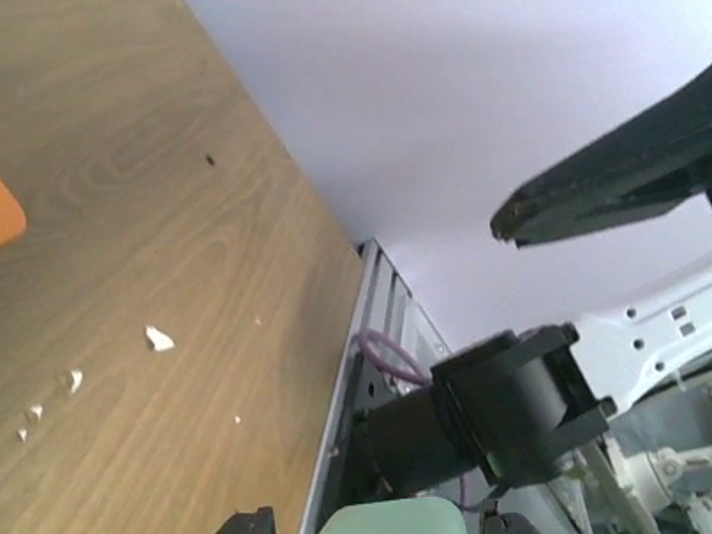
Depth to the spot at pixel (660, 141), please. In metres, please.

0.109

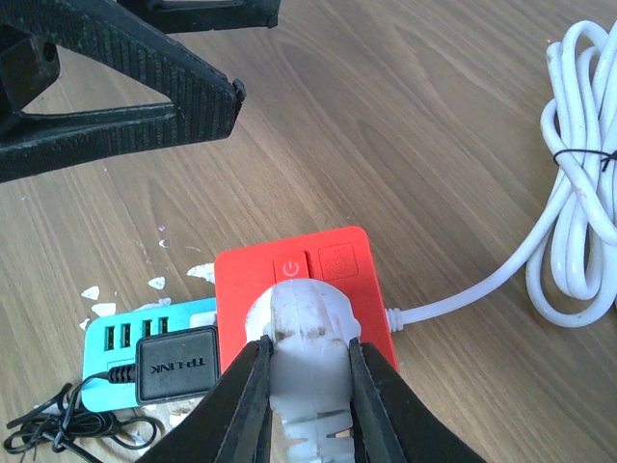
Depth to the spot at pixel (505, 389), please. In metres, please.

0.192

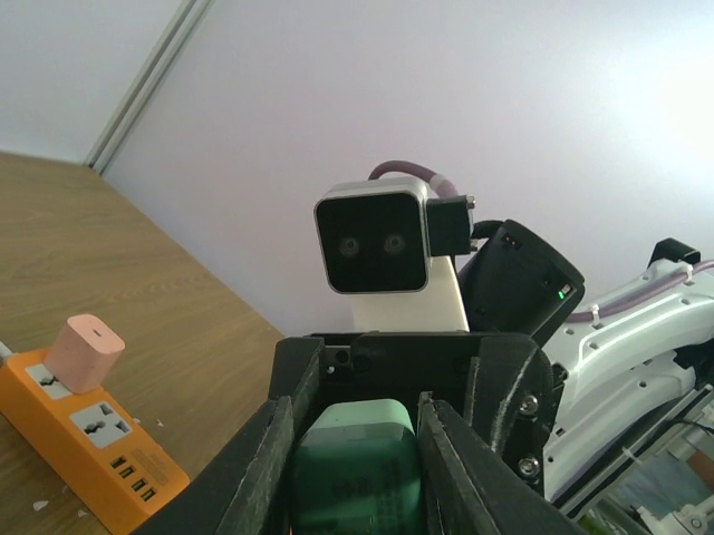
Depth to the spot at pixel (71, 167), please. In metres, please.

0.698

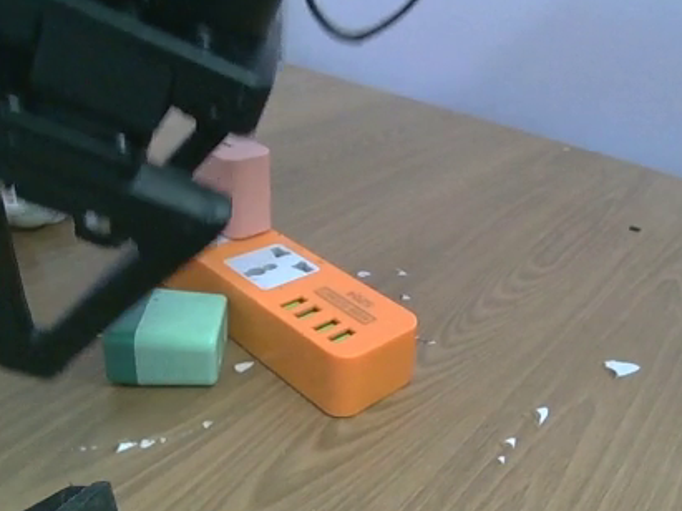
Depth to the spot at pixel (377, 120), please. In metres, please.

0.642

